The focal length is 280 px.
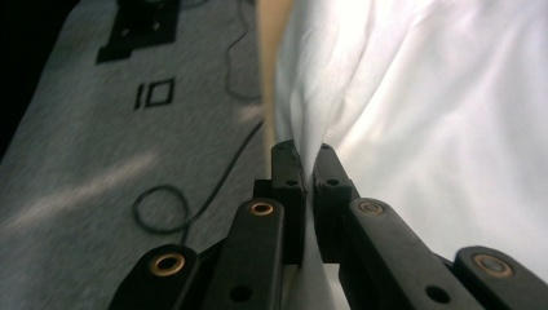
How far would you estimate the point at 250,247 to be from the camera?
0.199ft

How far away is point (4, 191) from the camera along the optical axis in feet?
2.70

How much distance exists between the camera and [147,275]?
54 mm

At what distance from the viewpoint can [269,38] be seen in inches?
7.99

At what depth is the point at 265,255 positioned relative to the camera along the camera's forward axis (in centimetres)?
5.8

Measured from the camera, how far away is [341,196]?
0.08 m

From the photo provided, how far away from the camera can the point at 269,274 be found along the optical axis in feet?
0.17

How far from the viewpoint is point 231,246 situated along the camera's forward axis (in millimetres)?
61

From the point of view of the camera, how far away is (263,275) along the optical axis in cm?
5.3
